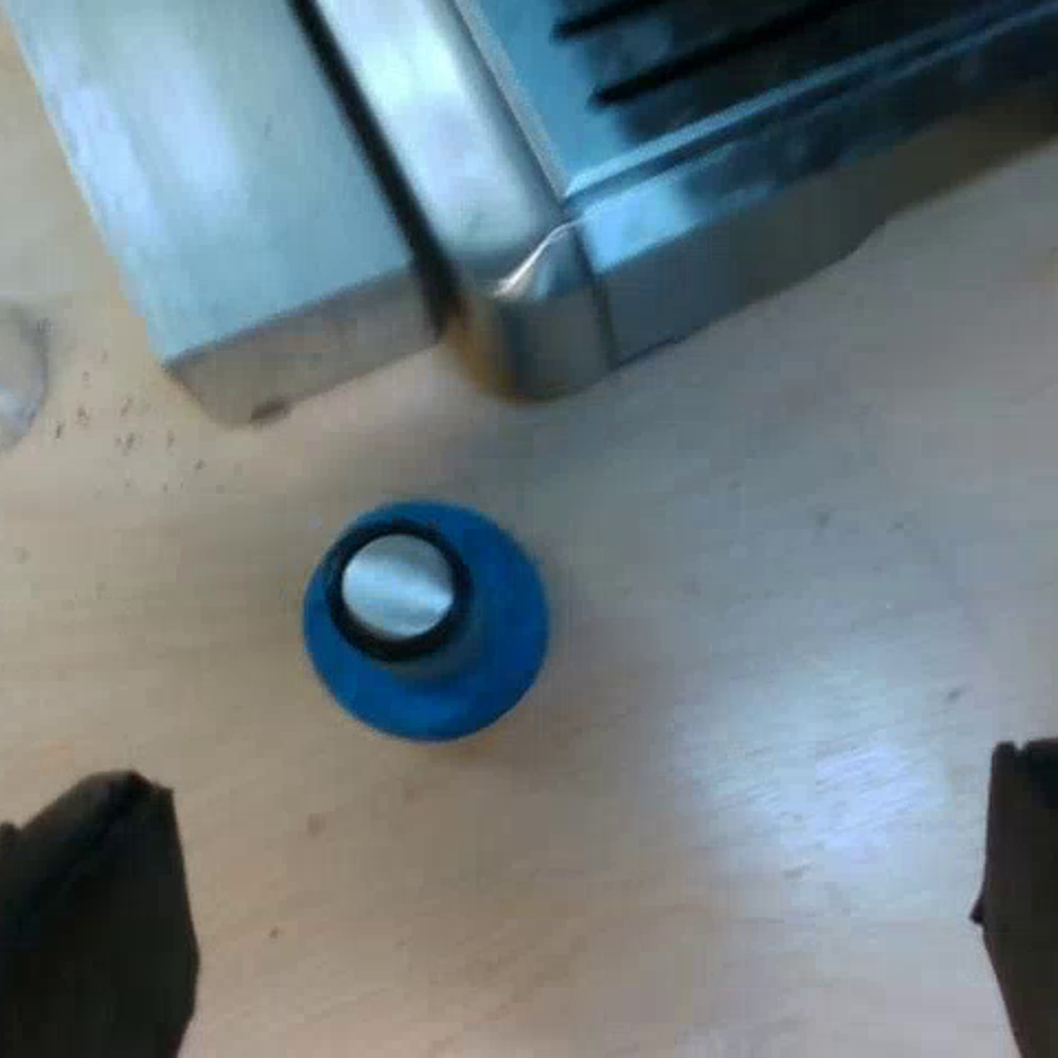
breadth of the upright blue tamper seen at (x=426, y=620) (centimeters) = 5.1
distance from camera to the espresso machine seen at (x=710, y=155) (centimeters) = 25.3
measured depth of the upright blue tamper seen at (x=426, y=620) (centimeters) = 22.1
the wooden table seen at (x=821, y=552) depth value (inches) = 11.6
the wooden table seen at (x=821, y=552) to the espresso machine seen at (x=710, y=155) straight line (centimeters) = 9.0
